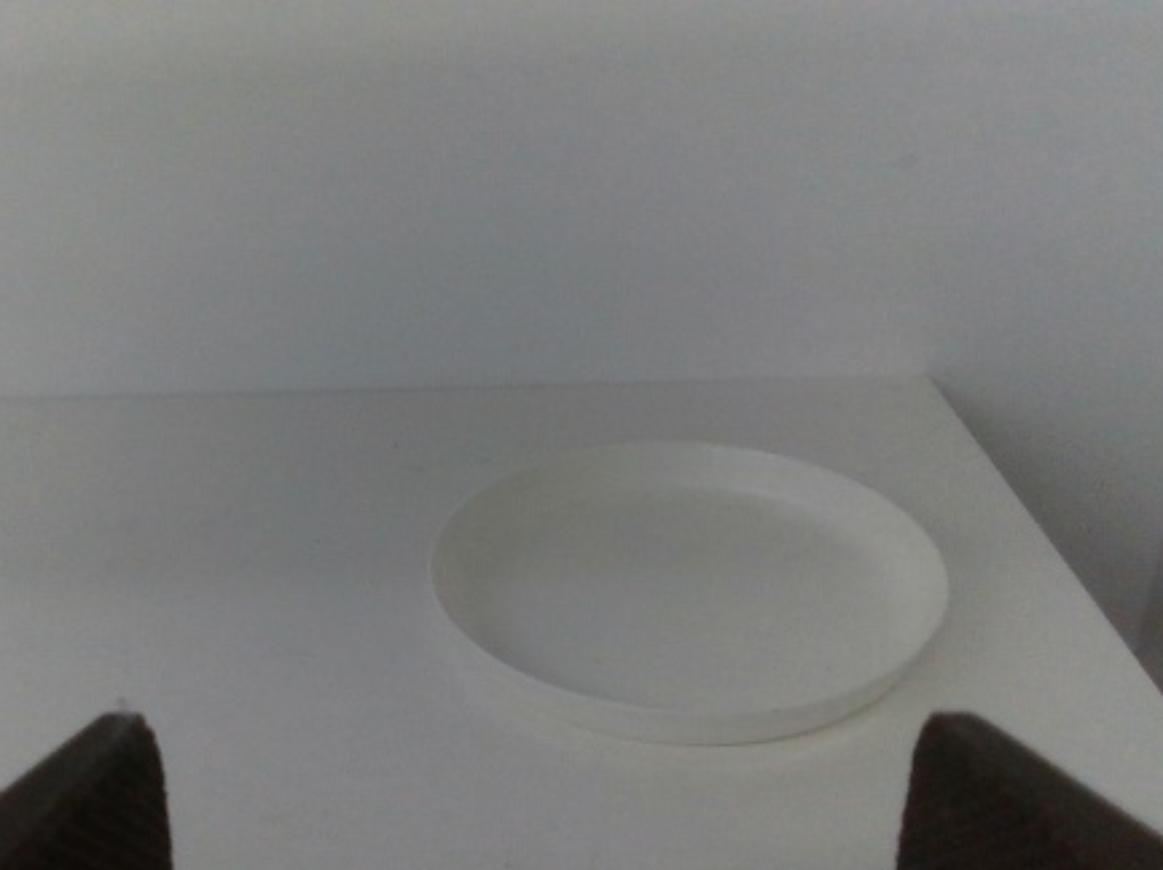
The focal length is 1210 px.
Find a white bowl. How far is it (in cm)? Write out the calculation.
Position in the image: (691, 586)
Opposite edges: (436, 594), (949, 594)
Size in pixels = 949 - 436 = 513 px
Actual size: about 18.3 cm
Distance from the camera = focal length * actual size / size in pixels = 1210 * 18.3 / 513 = 43.2 cm
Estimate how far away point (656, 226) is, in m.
0.609
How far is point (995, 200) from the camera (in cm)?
59.6
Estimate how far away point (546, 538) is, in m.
0.495
